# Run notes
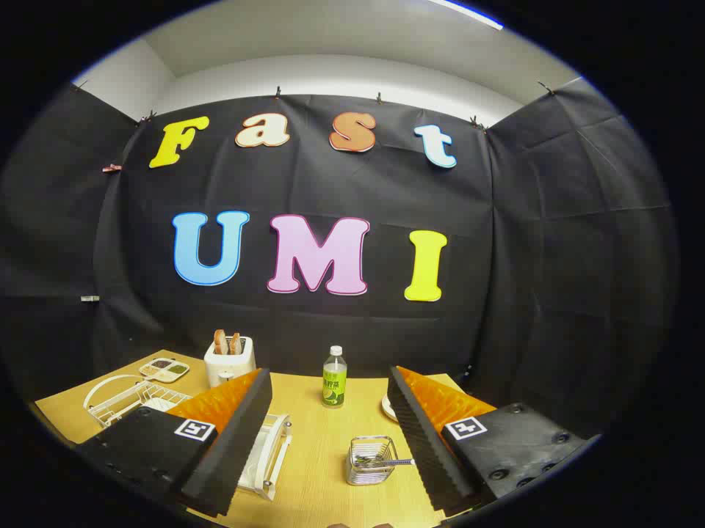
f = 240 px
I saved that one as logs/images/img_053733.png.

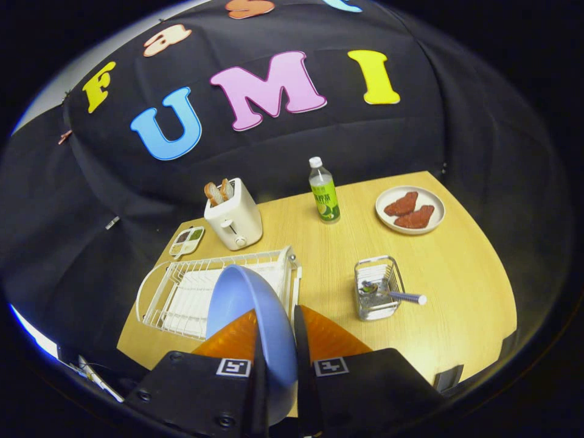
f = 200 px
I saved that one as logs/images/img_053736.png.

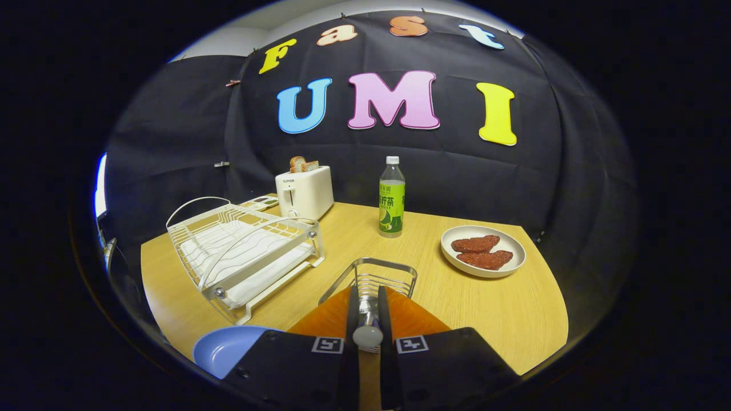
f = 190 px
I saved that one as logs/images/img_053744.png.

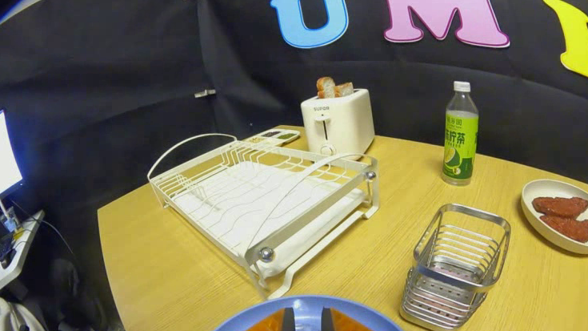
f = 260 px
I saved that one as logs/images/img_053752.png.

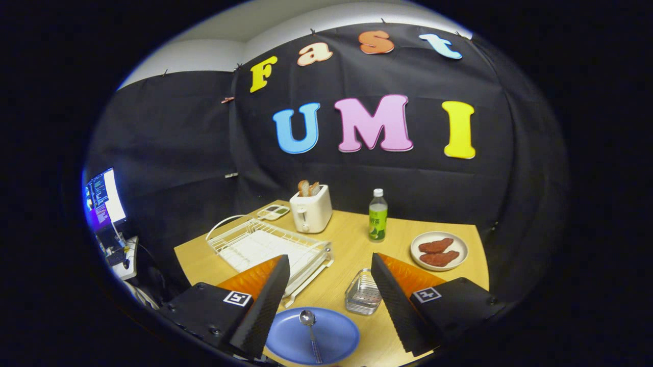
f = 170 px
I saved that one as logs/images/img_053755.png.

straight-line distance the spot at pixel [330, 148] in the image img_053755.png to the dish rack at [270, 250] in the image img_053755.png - 575 mm
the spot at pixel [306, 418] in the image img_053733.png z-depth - 459 mm
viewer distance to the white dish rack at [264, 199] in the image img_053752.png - 459 mm
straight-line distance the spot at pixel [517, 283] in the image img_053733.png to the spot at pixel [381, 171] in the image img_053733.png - 736 mm
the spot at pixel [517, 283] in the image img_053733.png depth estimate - 800 mm
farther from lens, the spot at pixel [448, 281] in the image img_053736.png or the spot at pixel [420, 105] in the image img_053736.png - the spot at pixel [420, 105] in the image img_053736.png
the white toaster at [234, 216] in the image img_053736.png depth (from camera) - 496 mm
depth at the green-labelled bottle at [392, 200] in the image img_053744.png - 397 mm
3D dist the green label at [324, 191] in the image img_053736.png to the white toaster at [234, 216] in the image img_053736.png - 236 mm
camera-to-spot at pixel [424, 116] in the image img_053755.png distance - 558 mm
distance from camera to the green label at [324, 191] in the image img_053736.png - 471 mm
